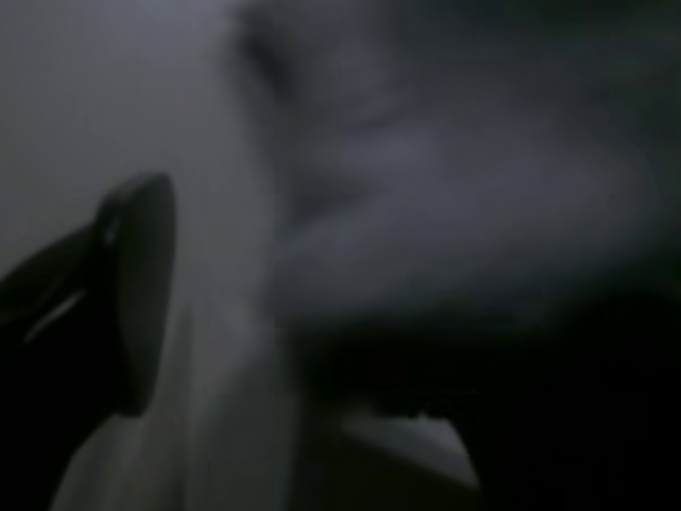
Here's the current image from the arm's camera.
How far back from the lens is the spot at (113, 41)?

13.4 cm

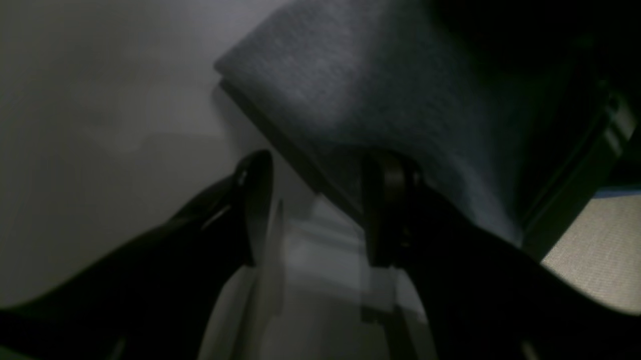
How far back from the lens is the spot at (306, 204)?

13.2 cm

